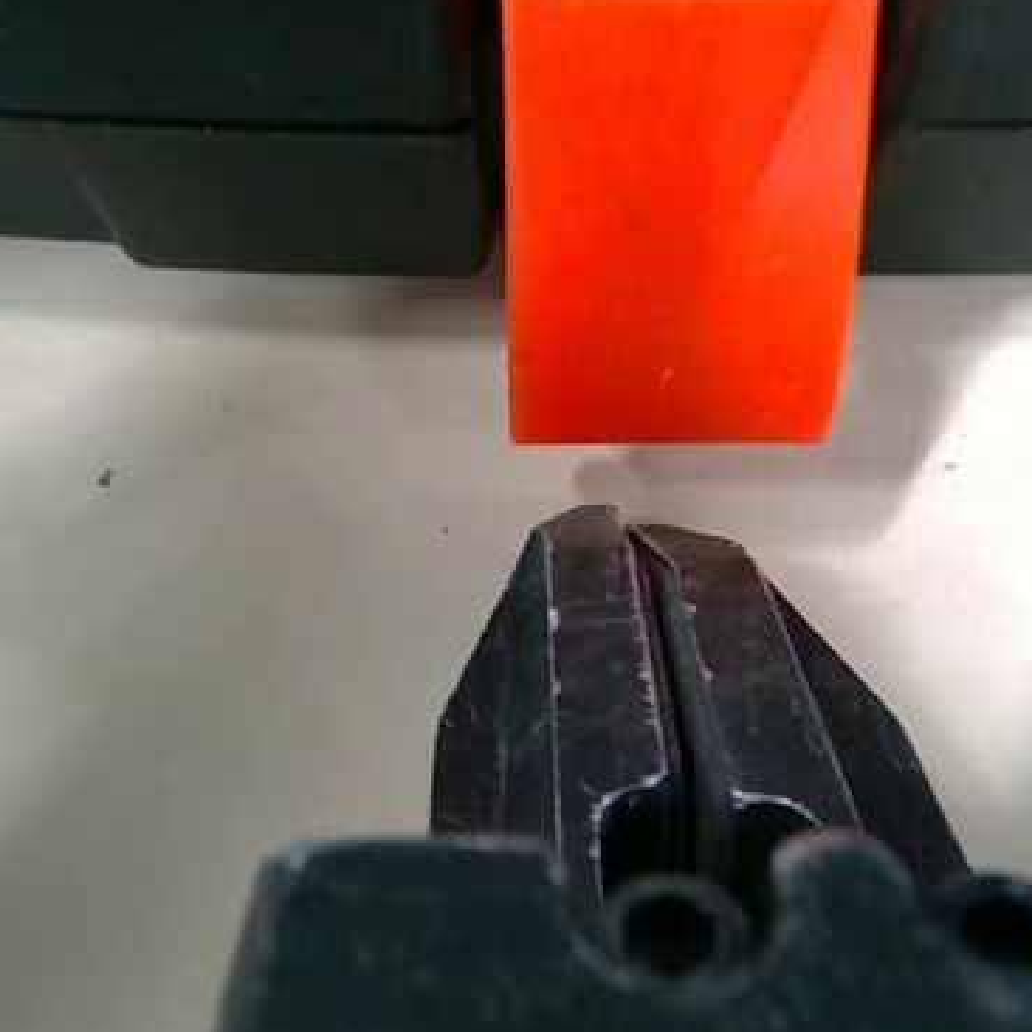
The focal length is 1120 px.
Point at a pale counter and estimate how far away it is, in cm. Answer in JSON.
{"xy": [1, 697], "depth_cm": 10.3}
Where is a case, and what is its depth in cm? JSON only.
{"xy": [52, 131], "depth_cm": 9.7}
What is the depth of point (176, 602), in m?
0.106
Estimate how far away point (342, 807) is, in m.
0.093
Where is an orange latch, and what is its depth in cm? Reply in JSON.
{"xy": [689, 201], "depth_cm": 8.0}
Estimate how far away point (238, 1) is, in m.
0.086
